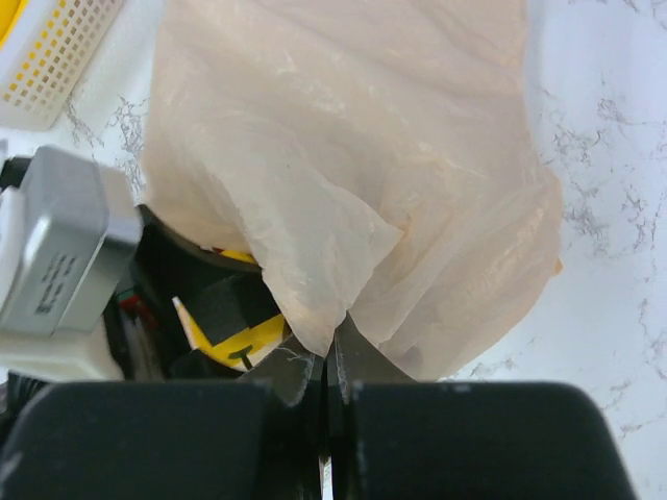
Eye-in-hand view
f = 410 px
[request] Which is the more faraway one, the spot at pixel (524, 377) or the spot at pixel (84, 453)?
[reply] spot at pixel (524, 377)
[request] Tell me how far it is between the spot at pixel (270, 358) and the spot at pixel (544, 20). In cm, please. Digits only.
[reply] 42.7
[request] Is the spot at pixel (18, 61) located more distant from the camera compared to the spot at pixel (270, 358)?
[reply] yes
